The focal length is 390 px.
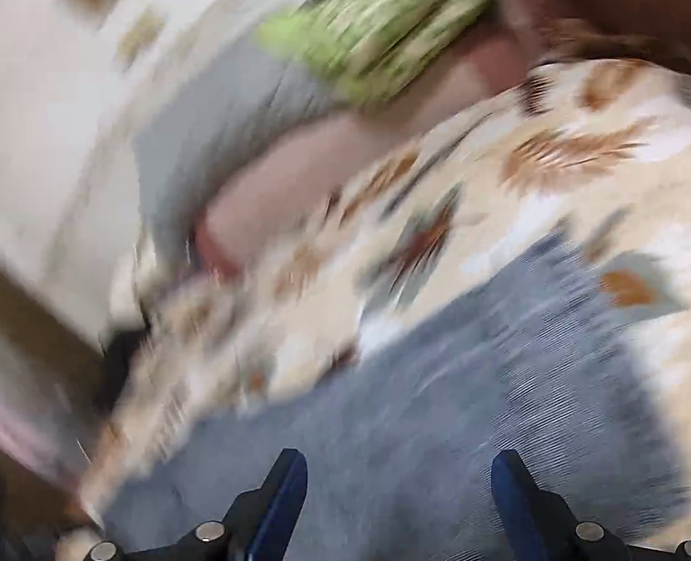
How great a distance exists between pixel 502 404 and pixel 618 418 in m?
0.061

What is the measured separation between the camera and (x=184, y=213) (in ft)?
2.789

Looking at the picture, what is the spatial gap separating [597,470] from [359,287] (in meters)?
0.301

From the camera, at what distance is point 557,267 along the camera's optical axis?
0.193 meters

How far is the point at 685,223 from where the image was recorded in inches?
6.68

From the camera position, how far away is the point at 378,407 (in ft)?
0.746

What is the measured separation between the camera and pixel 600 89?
363 millimetres

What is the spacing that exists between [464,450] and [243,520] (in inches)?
5.11

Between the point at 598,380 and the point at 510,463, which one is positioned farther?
the point at 598,380

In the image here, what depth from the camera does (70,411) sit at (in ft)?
3.776

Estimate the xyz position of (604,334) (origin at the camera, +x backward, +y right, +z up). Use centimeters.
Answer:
(-14.8, 11.9, -2.0)

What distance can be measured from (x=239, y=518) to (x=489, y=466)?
12.8 centimetres

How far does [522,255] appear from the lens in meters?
0.218

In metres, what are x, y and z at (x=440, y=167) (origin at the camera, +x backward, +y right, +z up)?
(-0.480, 0.119, 0.152)

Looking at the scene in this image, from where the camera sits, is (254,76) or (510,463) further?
(254,76)

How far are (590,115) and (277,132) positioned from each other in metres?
0.565

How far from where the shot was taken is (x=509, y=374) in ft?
0.584

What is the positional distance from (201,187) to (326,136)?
30.4cm

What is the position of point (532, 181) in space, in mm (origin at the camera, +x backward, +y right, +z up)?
(-324, 169, 100)

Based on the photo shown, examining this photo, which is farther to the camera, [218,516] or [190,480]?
[190,480]

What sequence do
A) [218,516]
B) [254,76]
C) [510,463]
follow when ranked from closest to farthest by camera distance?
[510,463] → [218,516] → [254,76]

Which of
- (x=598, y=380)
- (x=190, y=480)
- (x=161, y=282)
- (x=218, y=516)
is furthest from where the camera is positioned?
(x=161, y=282)

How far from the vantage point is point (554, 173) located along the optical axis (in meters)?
0.309
